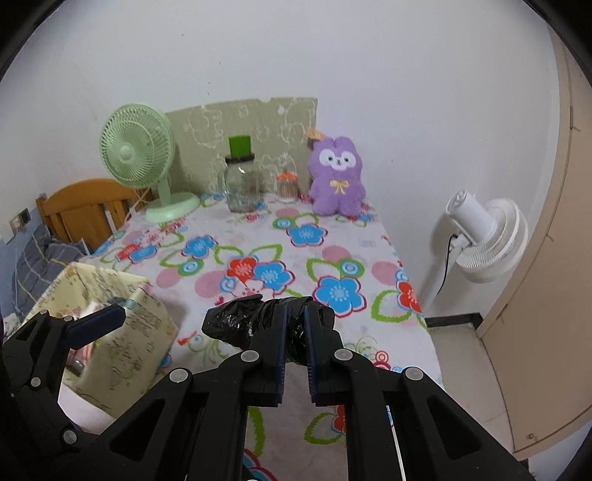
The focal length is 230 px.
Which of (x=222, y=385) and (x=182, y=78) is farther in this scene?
(x=182, y=78)

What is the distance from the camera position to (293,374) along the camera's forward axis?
0.752 ft

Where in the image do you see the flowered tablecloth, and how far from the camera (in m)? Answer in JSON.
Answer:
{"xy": [333, 255], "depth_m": 0.406}

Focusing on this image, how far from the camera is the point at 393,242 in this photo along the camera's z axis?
0.742 metres

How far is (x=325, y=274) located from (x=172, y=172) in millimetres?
595

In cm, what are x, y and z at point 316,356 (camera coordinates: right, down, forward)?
(0.8, 3.9, 7.9)

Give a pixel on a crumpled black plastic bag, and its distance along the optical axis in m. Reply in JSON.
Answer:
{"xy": [241, 323], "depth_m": 0.142}

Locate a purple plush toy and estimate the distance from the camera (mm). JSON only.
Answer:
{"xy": [336, 177], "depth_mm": 504}

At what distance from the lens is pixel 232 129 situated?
0.557 m

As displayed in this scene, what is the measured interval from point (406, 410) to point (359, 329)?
233 mm

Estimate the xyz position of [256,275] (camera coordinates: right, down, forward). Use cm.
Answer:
(-6.0, 3.6, 36.3)

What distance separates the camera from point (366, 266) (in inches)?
15.04

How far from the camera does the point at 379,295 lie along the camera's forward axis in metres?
0.326

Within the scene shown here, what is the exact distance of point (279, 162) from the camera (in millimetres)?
612

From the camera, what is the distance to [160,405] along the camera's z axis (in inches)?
2.03

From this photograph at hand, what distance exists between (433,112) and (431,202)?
30.0 centimetres

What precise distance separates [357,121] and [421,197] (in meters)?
0.317

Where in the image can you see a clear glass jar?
(243, 184)

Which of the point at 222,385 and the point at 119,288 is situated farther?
the point at 119,288

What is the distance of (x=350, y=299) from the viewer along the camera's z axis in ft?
1.054

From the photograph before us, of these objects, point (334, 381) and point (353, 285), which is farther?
point (353, 285)
